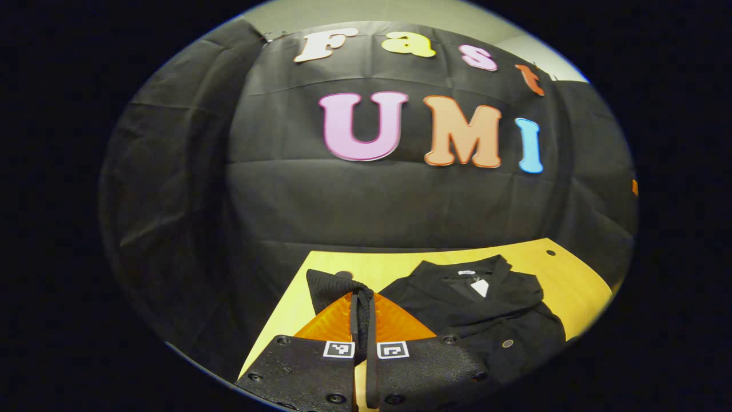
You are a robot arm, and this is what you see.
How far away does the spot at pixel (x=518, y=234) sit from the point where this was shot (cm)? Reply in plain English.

The camera sees the spot at pixel (x=518, y=234) at a depth of 60.4 centimeters.

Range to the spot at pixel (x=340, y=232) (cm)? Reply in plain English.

Looking through the camera, the spot at pixel (x=340, y=232) is about 64.9 centimeters away.

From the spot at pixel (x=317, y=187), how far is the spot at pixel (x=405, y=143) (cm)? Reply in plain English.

In the real scene, the spot at pixel (x=317, y=187) and the spot at pixel (x=405, y=143) are separated by 34.7 centimeters, point to point.

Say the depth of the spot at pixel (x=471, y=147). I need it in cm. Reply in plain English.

The camera is separated from the spot at pixel (x=471, y=147) by 54.8 centimeters.

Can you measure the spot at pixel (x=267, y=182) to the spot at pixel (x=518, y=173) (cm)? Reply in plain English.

The segment joining the spot at pixel (x=267, y=182) and the spot at pixel (x=518, y=173) has a length of 102.6 centimeters.

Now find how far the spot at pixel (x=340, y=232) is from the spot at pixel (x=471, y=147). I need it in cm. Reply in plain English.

The real-world distance between the spot at pixel (x=471, y=147) and the spot at pixel (x=340, y=232) is approximately 60.3 centimeters.

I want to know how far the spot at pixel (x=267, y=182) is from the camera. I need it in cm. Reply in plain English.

The depth of the spot at pixel (x=267, y=182) is 61.4 centimeters.

